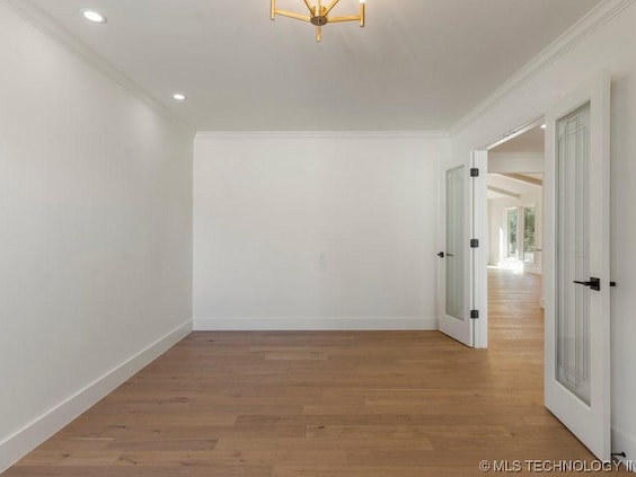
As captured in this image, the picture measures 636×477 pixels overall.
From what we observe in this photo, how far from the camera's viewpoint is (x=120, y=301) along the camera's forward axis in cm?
293

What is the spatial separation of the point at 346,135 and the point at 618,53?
2.86 m

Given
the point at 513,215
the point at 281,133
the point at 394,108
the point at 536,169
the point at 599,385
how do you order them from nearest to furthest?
the point at 599,385, the point at 394,108, the point at 281,133, the point at 536,169, the point at 513,215

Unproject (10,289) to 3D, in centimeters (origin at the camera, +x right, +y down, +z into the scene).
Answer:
(-176, 29, 193)

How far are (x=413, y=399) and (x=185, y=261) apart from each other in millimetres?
3105

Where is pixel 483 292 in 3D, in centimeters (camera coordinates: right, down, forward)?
(186, 61, 371)

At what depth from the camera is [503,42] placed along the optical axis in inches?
91.3

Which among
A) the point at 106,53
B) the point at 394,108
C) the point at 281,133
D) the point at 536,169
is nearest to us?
the point at 106,53

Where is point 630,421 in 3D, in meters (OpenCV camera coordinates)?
(1.74, 1.02, 1.81)

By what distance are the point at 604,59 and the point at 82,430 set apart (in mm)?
4098

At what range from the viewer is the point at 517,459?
192 centimetres

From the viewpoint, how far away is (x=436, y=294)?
4416 millimetres

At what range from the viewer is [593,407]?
191cm

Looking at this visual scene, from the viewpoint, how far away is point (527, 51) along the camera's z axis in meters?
2.44

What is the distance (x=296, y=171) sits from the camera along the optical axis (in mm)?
4449

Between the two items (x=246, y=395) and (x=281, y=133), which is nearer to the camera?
(x=246, y=395)

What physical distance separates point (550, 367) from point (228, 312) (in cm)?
357

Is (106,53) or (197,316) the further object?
(197,316)

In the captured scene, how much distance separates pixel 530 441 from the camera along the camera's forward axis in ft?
6.81

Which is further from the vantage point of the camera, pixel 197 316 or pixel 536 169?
pixel 536 169

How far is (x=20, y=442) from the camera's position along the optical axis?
198 centimetres

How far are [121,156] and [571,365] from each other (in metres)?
3.85

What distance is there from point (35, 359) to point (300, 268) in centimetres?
284
